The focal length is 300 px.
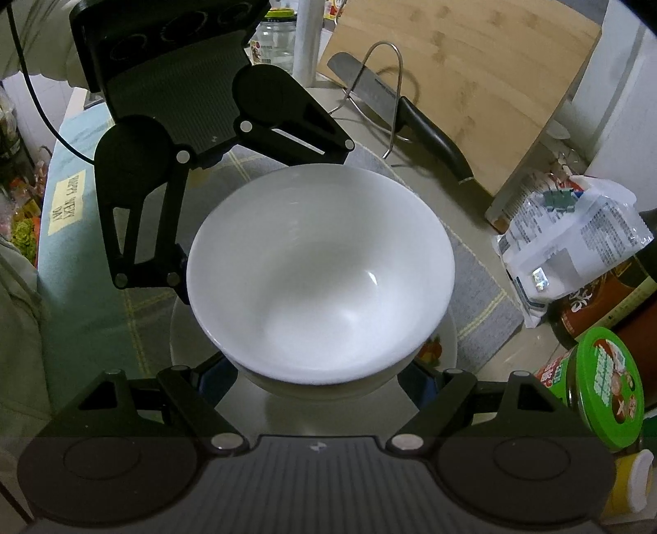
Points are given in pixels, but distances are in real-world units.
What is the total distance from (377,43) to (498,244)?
28.8cm

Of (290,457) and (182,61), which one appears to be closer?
(290,457)

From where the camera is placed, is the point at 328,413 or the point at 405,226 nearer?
the point at 405,226

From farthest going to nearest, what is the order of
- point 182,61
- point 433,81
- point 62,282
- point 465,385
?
1. point 433,81
2. point 62,282
3. point 182,61
4. point 465,385

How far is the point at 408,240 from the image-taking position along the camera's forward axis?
136 mm

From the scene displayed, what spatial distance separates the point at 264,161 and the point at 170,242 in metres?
0.237

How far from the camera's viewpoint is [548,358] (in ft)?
0.753

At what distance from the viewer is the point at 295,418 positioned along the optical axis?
190 millimetres

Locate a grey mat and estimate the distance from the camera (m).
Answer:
(476, 288), 0.266 m

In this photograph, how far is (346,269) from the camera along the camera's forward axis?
0.158 metres

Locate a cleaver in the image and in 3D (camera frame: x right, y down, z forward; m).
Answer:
(411, 119), at (0.108, -0.186, 0.305)

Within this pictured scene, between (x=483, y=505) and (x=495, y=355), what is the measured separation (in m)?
0.234

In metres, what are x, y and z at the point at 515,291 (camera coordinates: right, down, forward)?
(0.206, 0.010, 0.270)

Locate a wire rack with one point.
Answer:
(399, 77)

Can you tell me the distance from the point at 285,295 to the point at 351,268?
3.7 cm

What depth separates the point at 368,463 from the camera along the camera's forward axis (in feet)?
0.161

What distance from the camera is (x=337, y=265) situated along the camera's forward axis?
15.7 cm

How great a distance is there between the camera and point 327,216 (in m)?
0.147

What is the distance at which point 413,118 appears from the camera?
0.988 feet

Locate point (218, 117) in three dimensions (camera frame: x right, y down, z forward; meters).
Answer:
(-0.054, -0.089, 0.143)

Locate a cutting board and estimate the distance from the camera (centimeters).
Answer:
(472,82), 25.0 centimeters
